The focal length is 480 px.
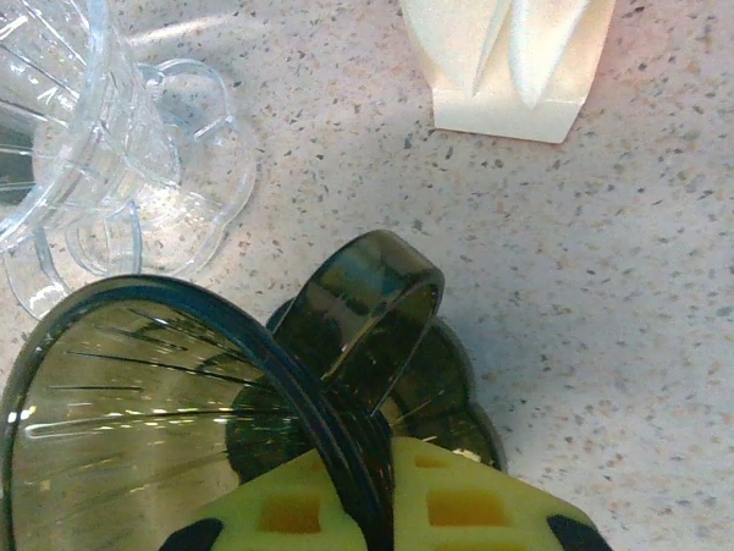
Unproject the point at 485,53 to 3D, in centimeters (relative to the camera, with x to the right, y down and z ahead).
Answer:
(3.7, -6.9, 14.8)

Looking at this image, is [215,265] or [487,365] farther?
[215,265]

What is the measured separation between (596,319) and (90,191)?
0.157 metres

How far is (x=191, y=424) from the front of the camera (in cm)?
12.6

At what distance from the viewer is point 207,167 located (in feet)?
0.665

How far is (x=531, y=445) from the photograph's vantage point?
152 mm

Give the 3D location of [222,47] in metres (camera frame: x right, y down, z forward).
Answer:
(-0.062, -0.098, 0.208)

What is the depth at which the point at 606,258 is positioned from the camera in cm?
15.2

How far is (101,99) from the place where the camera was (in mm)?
116

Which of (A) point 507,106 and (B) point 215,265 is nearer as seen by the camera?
(A) point 507,106

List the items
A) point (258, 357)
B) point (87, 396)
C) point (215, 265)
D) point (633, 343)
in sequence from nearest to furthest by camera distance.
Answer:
point (258, 357) < point (87, 396) < point (633, 343) < point (215, 265)

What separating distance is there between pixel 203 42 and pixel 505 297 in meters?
0.169

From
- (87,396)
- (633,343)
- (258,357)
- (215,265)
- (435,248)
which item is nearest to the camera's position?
(258,357)

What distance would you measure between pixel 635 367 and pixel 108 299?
0.146m

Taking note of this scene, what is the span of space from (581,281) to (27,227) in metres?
0.159

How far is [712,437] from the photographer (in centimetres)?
13.7

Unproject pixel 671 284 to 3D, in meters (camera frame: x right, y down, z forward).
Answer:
(0.095, 0.003, 0.146)

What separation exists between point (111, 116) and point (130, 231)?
0.095 metres

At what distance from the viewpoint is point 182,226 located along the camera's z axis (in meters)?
0.201

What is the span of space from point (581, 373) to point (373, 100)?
0.123m

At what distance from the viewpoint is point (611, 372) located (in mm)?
148

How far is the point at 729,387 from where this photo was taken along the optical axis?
13.8cm

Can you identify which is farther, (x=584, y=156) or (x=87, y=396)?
(x=584, y=156)
